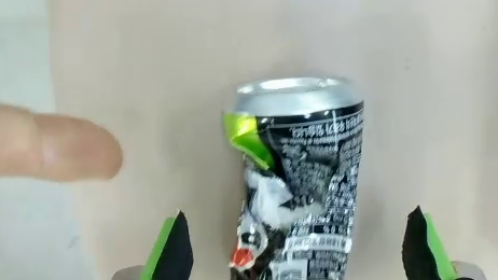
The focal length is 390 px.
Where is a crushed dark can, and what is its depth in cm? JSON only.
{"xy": [299, 181], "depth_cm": 12.7}
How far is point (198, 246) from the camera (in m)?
0.180
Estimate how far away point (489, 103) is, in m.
0.169
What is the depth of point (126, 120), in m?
0.163
